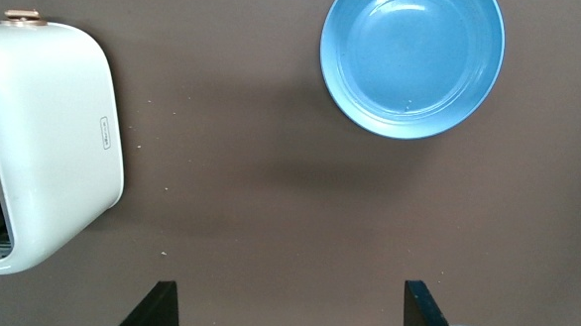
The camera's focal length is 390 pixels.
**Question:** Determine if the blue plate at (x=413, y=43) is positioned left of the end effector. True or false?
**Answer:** false

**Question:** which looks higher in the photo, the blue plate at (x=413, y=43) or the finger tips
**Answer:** In the photo, the blue plate at (x=413, y=43) appears higher than the finger tips.

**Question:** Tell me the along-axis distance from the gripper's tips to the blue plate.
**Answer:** Projected onto the approach axis, the distance from the fingertips to the blue plate comes to 0.284 m.

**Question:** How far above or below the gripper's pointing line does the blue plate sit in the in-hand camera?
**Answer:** In the tool frame, the up-or-down offset from the tool line to the blue plate is 0.152 m up.

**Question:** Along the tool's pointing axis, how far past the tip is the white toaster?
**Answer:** The axial distance from the jaws to the white toaster is 0.202 m.

